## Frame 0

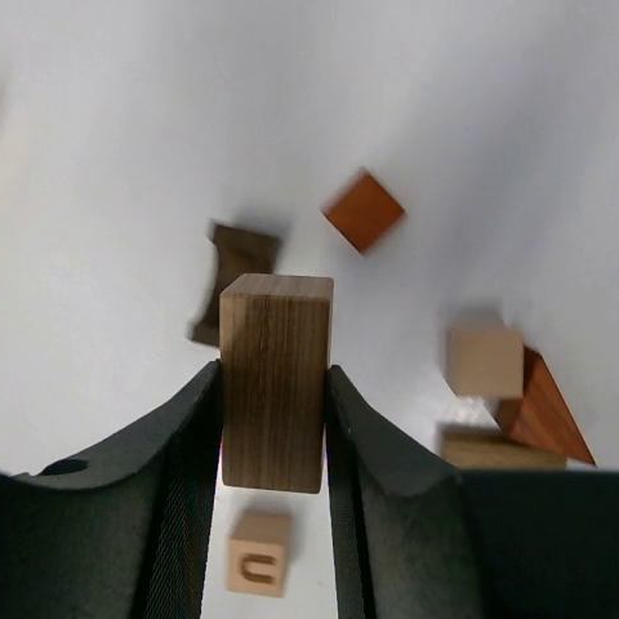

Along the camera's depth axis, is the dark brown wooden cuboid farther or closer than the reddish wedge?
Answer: Closer.
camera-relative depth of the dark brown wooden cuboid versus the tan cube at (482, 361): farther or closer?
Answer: Closer.
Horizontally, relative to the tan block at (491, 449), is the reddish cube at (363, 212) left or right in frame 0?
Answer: Left.
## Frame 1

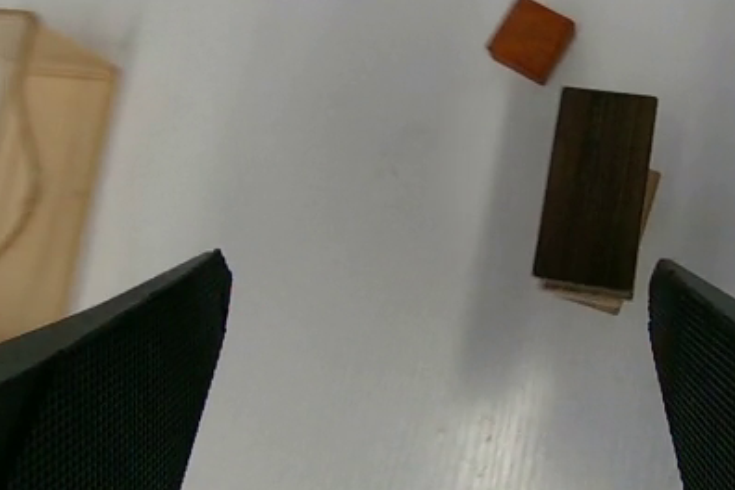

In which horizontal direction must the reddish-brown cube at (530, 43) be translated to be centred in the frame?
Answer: Left.
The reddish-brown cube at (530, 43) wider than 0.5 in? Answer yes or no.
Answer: Yes.
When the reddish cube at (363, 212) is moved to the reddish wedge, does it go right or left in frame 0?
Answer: Right.
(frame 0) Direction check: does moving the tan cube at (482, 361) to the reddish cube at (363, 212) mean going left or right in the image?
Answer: Left.
